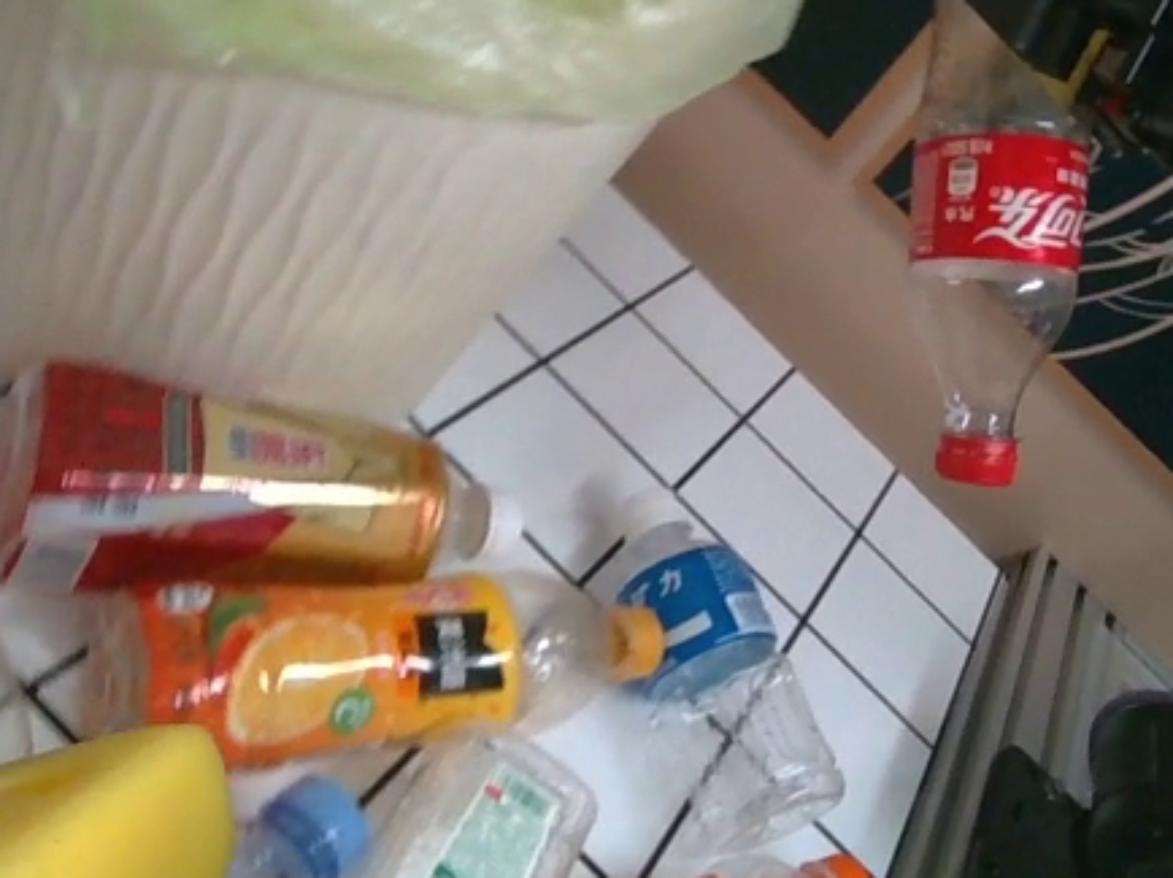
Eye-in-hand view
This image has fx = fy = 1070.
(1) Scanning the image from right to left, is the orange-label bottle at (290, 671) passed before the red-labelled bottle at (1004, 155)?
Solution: no
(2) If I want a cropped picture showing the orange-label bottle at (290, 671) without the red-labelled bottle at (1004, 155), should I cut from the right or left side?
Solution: right
